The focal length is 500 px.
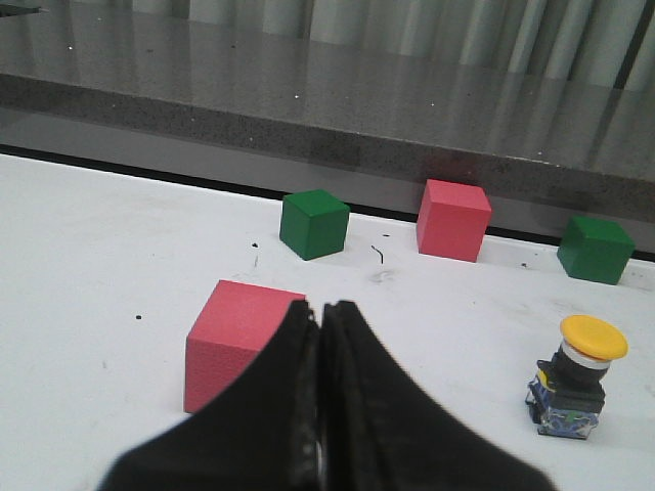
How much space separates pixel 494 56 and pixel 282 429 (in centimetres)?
118.9

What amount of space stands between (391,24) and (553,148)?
0.648m

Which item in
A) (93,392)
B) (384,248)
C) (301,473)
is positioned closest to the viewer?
(301,473)

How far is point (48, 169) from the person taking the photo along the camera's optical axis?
1.905 feet

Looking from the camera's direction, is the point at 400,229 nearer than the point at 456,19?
Yes

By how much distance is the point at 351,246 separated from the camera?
51.7cm

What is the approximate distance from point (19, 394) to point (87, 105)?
14.38 inches

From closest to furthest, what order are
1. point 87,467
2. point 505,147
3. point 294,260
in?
point 87,467 → point 294,260 → point 505,147

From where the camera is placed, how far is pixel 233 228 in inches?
20.37

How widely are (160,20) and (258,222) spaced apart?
2.405 feet

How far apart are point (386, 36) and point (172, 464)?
1172 millimetres

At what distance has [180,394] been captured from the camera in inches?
12.55

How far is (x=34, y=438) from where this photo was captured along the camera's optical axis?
279 mm

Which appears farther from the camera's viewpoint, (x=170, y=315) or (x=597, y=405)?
(x=170, y=315)

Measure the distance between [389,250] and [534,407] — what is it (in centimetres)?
21.9

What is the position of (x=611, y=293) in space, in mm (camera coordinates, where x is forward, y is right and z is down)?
(501, 280, 69)

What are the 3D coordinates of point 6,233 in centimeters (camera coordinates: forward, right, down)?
(45.4, -28.9, 1.0)

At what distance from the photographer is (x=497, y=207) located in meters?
0.567

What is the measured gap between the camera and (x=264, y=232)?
1.698 feet

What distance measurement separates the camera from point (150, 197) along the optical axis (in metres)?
0.553

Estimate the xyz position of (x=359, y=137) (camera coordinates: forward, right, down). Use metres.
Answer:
(0.548, 0.034, -0.093)

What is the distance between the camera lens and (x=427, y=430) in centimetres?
6.8
